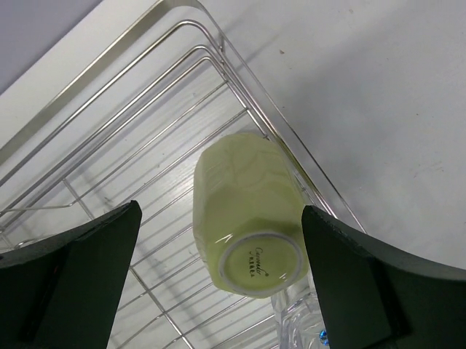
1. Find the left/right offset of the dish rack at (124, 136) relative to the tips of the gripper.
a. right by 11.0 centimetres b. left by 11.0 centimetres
b
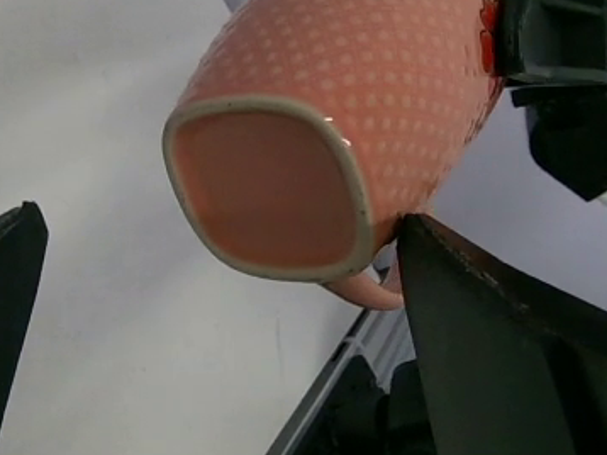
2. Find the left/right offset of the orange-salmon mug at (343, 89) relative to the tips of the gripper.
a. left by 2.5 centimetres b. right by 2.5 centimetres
b
